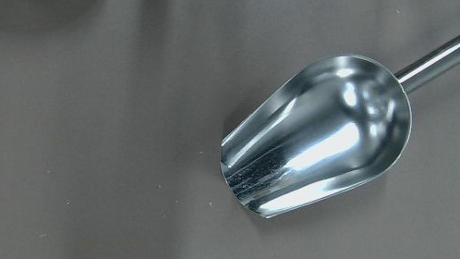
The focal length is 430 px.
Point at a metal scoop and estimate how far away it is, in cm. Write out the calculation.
Position in the image: (332, 129)
Endpoints: (349, 55), (399, 155)
Size in the image = sqrt((399 - 349)^2 + (155 - 55)^2) = 112 px
Physical size: about 8.2 cm
Distance = focal length * physical size / size in the image = 430 * 8.2 / 112 = 31.5 cm
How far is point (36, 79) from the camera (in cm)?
35.0
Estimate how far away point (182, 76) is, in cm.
35.2
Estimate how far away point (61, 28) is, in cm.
35.4
